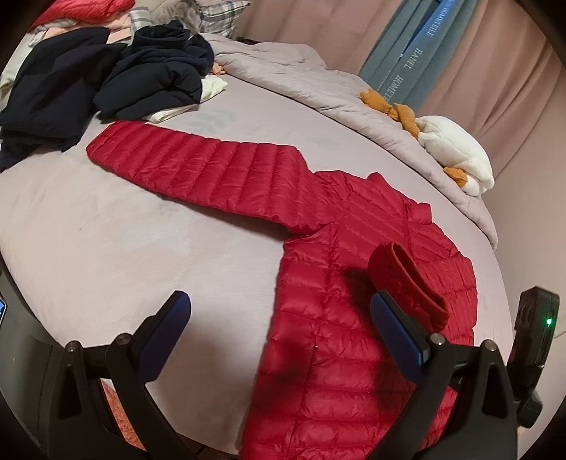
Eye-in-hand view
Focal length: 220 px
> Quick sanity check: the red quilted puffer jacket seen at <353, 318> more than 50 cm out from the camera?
No
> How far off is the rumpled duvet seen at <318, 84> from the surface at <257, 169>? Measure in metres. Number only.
0.634
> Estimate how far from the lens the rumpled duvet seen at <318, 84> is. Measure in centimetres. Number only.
67.5
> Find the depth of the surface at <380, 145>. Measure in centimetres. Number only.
65.8
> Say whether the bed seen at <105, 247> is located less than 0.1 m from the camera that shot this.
No
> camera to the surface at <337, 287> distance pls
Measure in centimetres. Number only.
24.2
